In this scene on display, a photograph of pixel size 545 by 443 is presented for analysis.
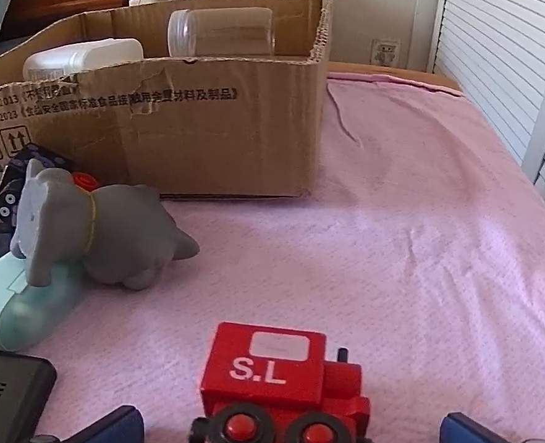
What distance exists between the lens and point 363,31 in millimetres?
1279

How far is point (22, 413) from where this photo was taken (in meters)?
0.137

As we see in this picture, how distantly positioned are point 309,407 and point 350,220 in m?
0.125

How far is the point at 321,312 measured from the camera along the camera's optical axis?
18.5 centimetres

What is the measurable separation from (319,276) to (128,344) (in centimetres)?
8.7

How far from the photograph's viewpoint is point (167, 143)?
224mm

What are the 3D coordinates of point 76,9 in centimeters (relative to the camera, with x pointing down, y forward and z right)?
(-57.6, 104.1, -50.8)

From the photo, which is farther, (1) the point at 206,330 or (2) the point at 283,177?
(2) the point at 283,177

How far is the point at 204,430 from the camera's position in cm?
12.0

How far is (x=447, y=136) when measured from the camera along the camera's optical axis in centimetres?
31.2

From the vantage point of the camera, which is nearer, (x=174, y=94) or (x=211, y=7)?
(x=174, y=94)

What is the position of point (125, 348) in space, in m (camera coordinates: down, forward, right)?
(0.048, 0.170, -0.059)

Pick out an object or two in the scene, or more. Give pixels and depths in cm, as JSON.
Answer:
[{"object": "red toy train", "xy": [288, 409], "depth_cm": 12.1}]

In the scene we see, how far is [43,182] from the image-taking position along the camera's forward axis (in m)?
0.160

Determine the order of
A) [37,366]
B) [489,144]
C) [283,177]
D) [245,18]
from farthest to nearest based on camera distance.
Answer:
[245,18] > [489,144] > [283,177] > [37,366]

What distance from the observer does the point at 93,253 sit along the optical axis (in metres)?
0.178

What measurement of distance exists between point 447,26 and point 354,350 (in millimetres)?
1194

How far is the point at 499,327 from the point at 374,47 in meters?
1.288
